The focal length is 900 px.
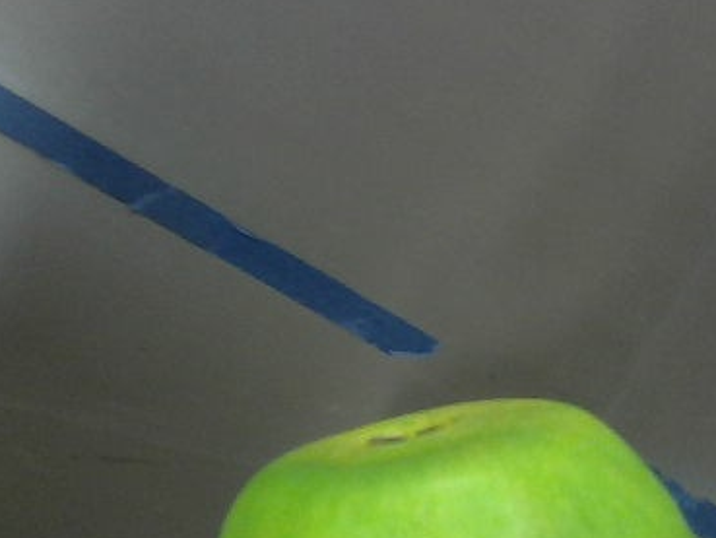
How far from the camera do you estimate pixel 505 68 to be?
0.763 ft

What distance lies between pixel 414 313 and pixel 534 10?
8.3 centimetres

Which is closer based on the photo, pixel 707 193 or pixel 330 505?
pixel 330 505

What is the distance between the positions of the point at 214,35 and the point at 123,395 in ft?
0.302

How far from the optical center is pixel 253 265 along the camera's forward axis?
230mm

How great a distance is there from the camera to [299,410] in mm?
233

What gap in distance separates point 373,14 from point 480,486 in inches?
5.30

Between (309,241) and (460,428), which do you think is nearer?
(460,428)

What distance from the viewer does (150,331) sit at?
0.750 ft

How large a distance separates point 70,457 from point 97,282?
4.5 cm

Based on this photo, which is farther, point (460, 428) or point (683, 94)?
point (683, 94)

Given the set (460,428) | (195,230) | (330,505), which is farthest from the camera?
(195,230)

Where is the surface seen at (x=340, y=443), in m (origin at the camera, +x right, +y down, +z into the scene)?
(-0.003, 0.034, 0.174)

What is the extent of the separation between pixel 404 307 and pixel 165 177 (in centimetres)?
6.8

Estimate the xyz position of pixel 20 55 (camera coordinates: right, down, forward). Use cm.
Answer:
(-8.1, -5.1, 22.2)

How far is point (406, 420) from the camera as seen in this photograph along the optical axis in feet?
0.627

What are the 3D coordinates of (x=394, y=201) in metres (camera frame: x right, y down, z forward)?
(0.010, -0.017, 0.232)

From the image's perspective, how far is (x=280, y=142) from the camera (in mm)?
229

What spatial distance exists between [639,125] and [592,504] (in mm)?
128

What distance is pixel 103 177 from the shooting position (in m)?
0.225

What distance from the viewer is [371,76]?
0.230 metres

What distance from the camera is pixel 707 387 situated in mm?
243

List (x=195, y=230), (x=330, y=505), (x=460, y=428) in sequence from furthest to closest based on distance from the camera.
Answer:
(x=195, y=230) > (x=460, y=428) > (x=330, y=505)
